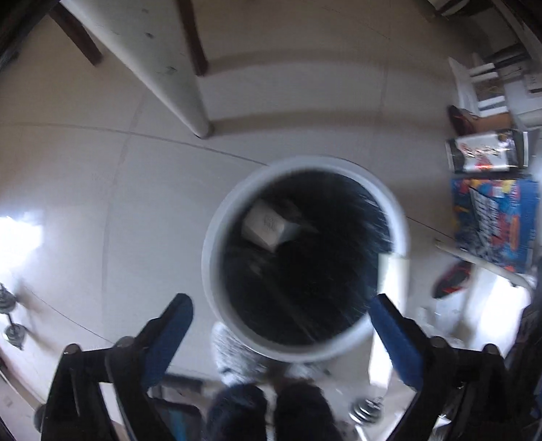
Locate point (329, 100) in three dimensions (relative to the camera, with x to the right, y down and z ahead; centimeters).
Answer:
(14.8, -31.0, 50.0)

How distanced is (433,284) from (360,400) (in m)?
0.507

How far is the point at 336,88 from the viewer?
49.7 centimetres

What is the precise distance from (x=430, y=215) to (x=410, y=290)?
0.247 metres

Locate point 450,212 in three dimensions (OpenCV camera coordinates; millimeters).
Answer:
(614, -35, 580)

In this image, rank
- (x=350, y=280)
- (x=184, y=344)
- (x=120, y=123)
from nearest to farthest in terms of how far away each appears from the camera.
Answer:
(x=350, y=280) < (x=120, y=123) < (x=184, y=344)

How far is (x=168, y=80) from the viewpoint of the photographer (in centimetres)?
18.2

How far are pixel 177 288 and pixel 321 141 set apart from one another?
1.673ft

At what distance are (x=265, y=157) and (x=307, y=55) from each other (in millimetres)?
328

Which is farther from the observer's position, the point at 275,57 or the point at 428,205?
the point at 428,205

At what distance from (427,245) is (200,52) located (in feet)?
2.702

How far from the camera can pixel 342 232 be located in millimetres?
382

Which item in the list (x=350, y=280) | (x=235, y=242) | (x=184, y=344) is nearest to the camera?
(x=235, y=242)

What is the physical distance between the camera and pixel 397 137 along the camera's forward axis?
0.530 metres

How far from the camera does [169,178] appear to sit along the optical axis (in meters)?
0.478

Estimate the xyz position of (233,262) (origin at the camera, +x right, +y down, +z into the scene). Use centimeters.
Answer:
(-4.9, 5.4, 28.2)

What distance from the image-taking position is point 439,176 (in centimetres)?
56.1

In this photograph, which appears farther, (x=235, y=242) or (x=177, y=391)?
(x=177, y=391)

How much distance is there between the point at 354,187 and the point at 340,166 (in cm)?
4.1

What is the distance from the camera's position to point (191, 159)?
47.9cm

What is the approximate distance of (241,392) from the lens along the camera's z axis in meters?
0.386

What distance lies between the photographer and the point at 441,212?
57.4 cm
